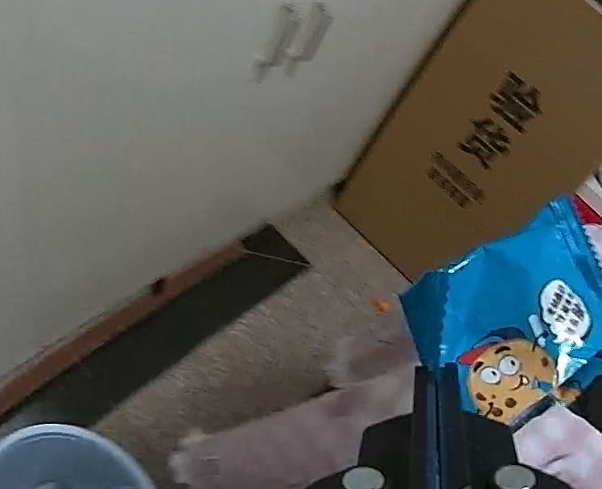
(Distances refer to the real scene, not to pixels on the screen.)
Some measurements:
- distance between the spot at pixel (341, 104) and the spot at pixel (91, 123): 56 cm.
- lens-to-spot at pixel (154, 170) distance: 68 cm.
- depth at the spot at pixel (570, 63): 84 cm.
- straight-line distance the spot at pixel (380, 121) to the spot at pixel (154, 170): 68 cm.
